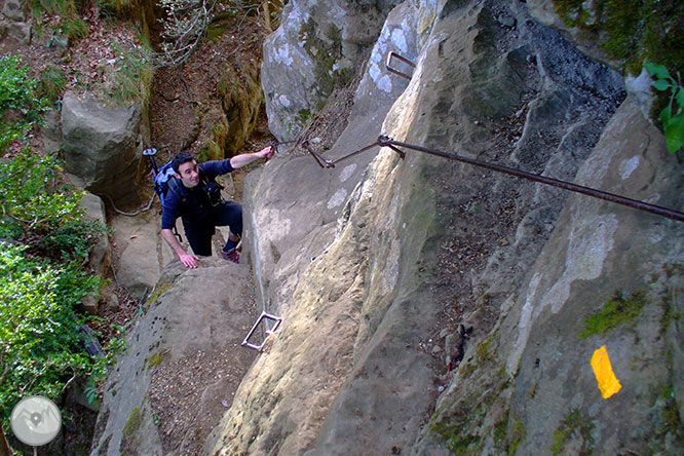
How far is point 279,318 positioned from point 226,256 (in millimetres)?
3195

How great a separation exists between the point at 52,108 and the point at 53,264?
323 centimetres

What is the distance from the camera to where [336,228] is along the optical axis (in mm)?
4176

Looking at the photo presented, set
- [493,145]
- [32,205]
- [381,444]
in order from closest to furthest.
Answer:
1. [381,444]
2. [493,145]
3. [32,205]

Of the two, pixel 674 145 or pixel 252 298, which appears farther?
pixel 252 298

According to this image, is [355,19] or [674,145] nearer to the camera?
[674,145]

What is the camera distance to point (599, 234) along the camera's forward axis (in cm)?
164

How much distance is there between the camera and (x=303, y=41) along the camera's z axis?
704 cm

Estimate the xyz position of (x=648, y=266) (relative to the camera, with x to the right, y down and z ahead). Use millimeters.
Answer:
(916, 115, 1451)

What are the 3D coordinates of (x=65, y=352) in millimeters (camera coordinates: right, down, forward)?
(-3619, 1632, 6352)

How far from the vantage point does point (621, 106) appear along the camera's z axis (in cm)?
192

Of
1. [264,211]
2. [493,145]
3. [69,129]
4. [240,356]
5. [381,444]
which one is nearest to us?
[381,444]

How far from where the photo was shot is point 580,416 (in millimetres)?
1385

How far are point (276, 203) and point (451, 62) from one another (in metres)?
2.85

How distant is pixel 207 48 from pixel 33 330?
330 inches

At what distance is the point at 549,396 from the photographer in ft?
4.93

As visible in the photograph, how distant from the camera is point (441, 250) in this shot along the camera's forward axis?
2463 millimetres

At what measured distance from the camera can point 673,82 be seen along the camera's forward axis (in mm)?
1532

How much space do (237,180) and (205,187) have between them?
6463mm

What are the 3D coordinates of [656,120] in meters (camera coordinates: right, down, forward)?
(1.04, -0.35, 1.60)

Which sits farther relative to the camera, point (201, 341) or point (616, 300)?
point (201, 341)

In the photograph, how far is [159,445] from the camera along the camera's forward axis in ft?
12.7

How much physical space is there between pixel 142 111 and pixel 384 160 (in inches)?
303
